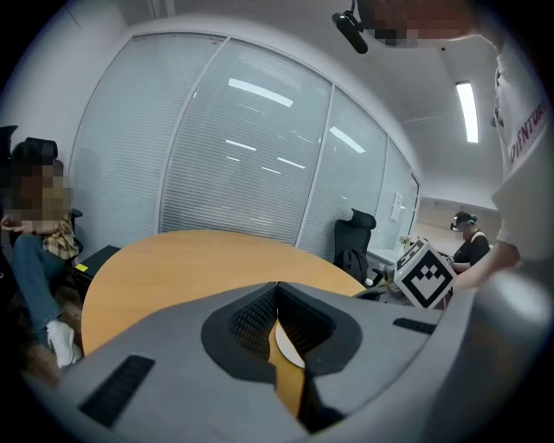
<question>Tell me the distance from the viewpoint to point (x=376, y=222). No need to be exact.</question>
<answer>1493 mm</answer>
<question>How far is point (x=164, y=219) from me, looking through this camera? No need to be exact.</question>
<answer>725 mm</answer>
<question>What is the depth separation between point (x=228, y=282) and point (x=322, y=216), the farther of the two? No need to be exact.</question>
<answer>777 mm</answer>
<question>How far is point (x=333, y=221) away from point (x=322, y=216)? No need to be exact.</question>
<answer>159 mm</answer>
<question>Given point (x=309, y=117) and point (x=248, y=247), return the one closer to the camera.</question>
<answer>point (x=248, y=247)</answer>
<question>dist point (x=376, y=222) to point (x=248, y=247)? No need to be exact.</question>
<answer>1698 mm</answer>
